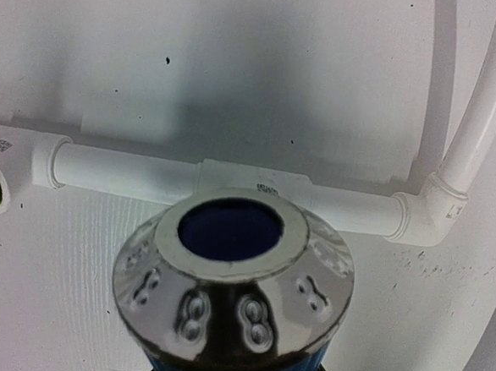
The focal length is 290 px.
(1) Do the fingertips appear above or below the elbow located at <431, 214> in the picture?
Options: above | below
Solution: below
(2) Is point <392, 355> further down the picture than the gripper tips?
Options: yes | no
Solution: yes
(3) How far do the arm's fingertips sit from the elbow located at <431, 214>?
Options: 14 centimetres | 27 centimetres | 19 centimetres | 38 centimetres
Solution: 14 centimetres
